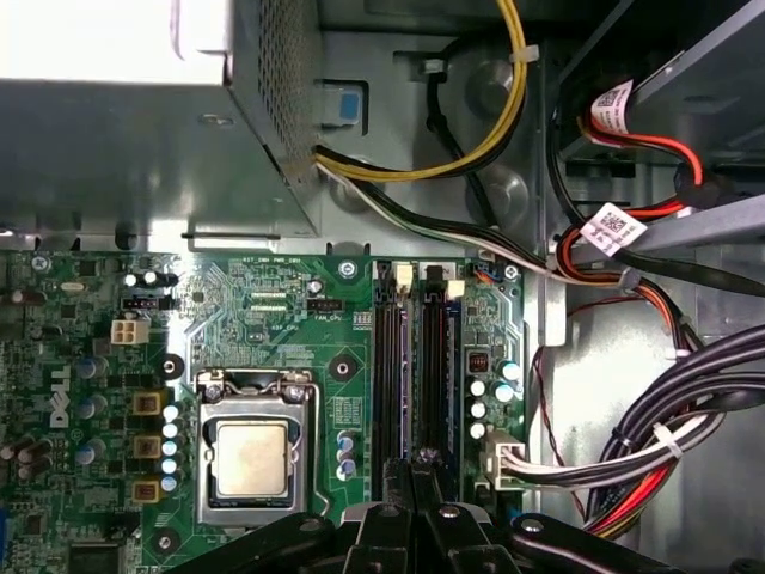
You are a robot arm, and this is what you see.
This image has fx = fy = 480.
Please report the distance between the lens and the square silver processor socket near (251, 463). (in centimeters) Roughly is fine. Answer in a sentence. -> Seen from the camera, the square silver processor socket near (251, 463) lies at a depth of 20 centimeters.
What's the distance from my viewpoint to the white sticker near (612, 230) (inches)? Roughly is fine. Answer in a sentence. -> Relative to the camera, the white sticker near (612, 230) sits at a depth of 6 inches.
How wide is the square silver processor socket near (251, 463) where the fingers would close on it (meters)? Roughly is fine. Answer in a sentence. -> The real width of the square silver processor socket near (251, 463) is roughly 0.03 meters.
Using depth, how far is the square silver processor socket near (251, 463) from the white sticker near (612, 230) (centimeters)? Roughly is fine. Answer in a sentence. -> The square silver processor socket near (251, 463) and the white sticker near (612, 230) are 16 centimeters apart.
